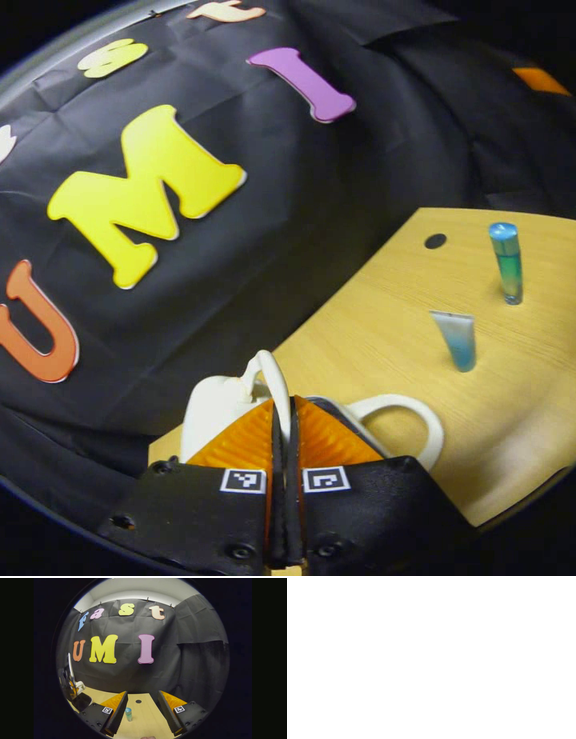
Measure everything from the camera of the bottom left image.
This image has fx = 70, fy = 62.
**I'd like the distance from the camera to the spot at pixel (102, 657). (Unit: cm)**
68.7 centimeters

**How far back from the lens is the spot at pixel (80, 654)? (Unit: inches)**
25.2 inches

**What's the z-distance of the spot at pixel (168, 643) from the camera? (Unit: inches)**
31.3 inches

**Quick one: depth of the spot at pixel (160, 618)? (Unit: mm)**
768 millimeters

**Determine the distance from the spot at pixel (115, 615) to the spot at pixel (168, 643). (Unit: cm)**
70.8 centimeters

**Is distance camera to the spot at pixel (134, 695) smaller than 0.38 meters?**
No

